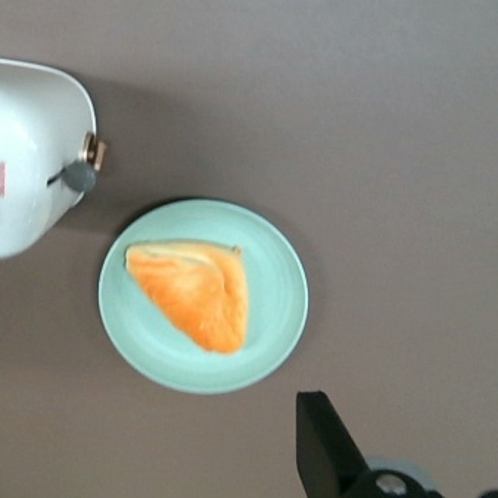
Relative to the gripper, how far over to the left or right is the toaster button @ (80, 179)? left: 57 millimeters
wrist camera vertical offset from the gripper's centerline to the toaster button @ (80, 179) up: 31 millimeters
How far must you still advance to be level with the toaster button @ (80, 179)? 266 millimeters
